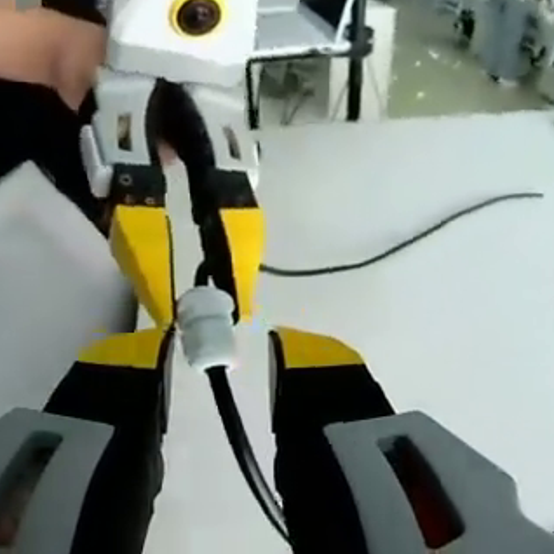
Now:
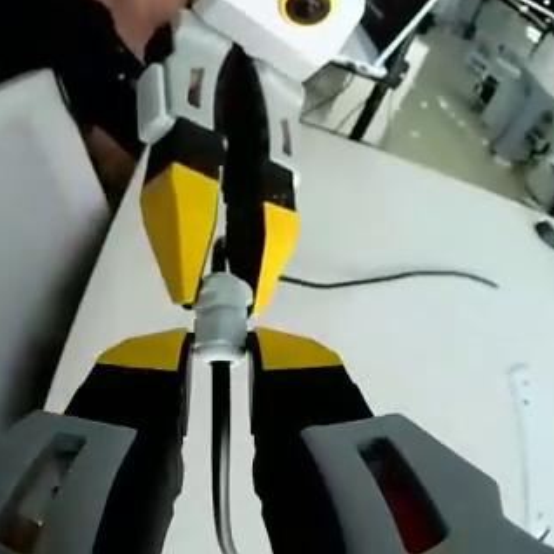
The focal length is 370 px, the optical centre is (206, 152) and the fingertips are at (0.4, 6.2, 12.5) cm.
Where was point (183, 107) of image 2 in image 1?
[116, 154]
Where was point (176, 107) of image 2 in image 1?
[110, 156]
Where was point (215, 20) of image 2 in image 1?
[125, 64]
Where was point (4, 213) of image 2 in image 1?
[32, 299]
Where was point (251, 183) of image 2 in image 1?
[208, 197]
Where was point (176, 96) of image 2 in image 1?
[108, 147]
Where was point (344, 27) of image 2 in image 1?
[244, 20]
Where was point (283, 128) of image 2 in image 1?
[226, 135]
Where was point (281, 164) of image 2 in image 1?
[229, 169]
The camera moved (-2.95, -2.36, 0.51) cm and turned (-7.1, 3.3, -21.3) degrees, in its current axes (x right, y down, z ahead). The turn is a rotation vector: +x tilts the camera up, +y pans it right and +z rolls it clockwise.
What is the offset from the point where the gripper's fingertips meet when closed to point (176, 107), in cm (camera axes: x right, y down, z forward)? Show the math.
Match in image 1: (110, 156)
Lens distortion: small
Corrected for the turn = (110, 156) rotated by (7.1, -3.3, 21.3) degrees = (100, 70)
Parallax in x = 100 − 176 = -76 px
Pixels from centre = 100 − 206 = -106 px
Depth = (focal length × move right − pixels from centre × move ahead) / parallax = (370 × (-2.95) − (-106) × 0.51) / (-76) = (-1091.5 − (-54.06)) / (-76) = -1037.44 / (-76) = 13.7 cm
Right of the camera = (x − centre x) × depth / focal length = (176 − 206) × 13.7 / 370 = -1.1 cm
Down from the camera = (y − centre y) × depth / focal length = (107 − 152) × 13.7 / 370 = -1.7 cm
From the fingertips = (right, down, depth) − fingertips = (-1.1, -1.7, 13.7) − (0.4, 6.2, 12.5) = (-1.5, -7.9, 1.2) cm
Between the fingers? no
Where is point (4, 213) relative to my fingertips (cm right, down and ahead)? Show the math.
Match in image 1: (32, 299)
Lens distortion: too large to triangulate
Estimated depth ≈ 29.0 cm
Right of the camera ≈ -18.0 cm
Down from the camera ≈ 5.4 cm
From the fingertips = (right, down, depth) − fingertips = (-18.0, 5.4, 29.0) − (0.4, 6.2, 12.5) = (-18.4, -0.8, 16.5) cm
Between the fingers? no
